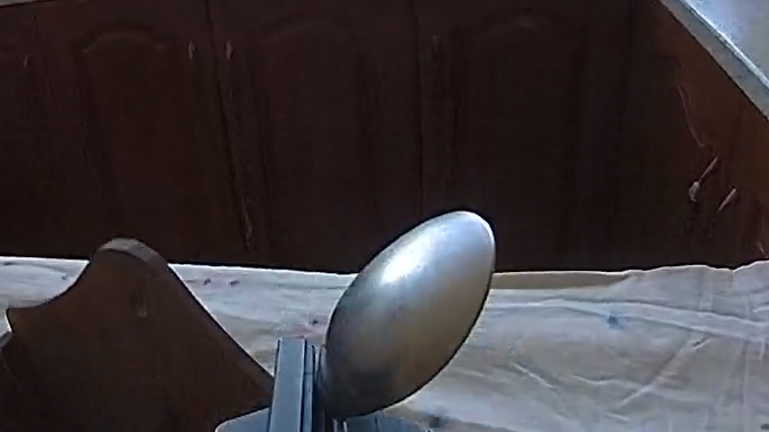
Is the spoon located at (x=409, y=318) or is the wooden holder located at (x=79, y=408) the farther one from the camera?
wooden holder
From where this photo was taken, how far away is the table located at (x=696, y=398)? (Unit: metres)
0.318
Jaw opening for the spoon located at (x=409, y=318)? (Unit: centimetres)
2.1
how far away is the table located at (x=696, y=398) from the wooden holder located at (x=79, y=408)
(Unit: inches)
11.8
